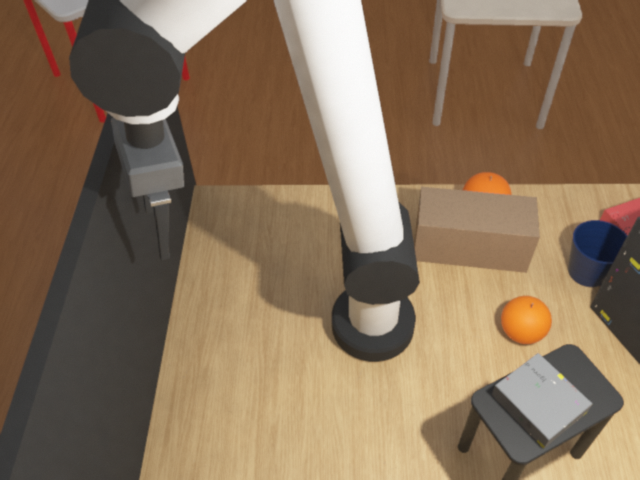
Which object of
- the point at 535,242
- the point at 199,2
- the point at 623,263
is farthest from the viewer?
the point at 535,242

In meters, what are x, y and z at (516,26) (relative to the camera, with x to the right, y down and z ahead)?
(0.847, -0.921, 2.858)

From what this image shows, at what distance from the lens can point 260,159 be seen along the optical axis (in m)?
2.376

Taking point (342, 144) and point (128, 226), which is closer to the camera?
point (342, 144)

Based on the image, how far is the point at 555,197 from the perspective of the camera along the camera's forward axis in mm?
1193

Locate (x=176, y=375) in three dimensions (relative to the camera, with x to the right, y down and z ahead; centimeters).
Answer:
(-21.3, 20.2, 98.6)

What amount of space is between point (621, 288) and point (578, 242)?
135mm

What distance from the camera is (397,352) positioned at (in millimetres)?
984

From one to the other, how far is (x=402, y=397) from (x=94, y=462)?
432mm

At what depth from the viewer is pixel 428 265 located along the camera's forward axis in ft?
3.619

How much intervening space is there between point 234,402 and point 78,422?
12.05 inches

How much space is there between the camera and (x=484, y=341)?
39.77 inches

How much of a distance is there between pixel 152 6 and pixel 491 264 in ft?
2.334

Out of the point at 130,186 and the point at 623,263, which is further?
the point at 623,263

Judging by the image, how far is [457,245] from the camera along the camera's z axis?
1.061 metres

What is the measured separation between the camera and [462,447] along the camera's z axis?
0.890 metres

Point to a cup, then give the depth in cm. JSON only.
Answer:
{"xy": [597, 247], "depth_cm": 108.1}

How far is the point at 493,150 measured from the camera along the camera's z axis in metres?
2.378
